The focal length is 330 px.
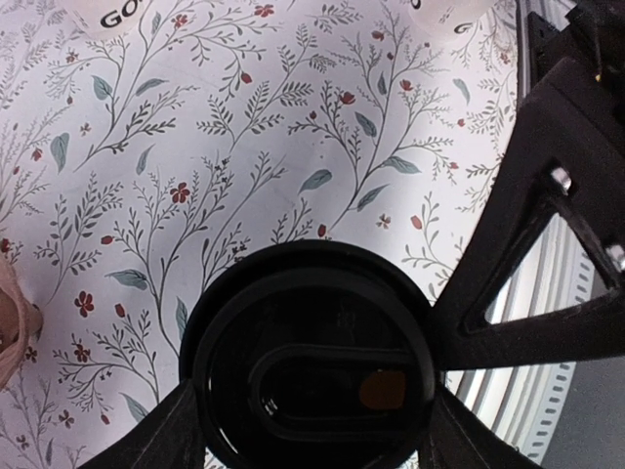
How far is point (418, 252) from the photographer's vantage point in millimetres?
230

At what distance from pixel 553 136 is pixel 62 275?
273mm

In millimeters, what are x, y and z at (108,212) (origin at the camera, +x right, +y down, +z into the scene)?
(-141, -12, 205)

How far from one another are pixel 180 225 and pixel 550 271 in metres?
0.306

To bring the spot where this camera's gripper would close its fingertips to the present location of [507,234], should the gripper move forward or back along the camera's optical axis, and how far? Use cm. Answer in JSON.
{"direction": "back", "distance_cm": 1.9}

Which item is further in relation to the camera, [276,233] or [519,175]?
[276,233]

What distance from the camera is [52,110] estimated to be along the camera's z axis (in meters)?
0.210

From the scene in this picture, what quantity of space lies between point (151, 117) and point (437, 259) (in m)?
0.237

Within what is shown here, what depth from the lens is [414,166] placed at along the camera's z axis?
0.792ft

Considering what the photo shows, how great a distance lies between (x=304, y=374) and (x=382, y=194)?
0.169m

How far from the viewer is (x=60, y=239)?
0.196 m

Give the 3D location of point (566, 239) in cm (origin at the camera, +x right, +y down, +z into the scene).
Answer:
(24.4, 1.0, 25.1)

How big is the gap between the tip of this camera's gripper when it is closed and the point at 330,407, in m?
0.009

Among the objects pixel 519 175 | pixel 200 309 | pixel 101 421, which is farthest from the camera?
pixel 101 421

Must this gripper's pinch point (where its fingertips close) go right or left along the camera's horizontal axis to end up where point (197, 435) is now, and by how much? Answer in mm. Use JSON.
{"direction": "left", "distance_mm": 34}

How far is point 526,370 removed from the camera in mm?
225

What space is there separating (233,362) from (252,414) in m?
0.017

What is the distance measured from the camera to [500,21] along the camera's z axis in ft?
0.975

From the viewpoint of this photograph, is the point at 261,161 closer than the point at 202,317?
No

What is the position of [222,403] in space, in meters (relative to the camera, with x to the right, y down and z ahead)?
(-0.025, 0.050, 0.086)

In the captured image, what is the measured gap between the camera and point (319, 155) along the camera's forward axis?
232 millimetres

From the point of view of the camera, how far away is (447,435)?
6.7cm

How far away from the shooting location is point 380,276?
97 mm

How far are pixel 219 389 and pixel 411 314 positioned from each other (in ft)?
0.199

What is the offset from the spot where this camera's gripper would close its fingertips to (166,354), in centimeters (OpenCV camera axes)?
(-9.4, 3.0, 10.1)

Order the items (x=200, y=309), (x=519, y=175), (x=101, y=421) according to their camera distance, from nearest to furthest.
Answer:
(x=519, y=175), (x=200, y=309), (x=101, y=421)

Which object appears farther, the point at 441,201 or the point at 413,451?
the point at 441,201
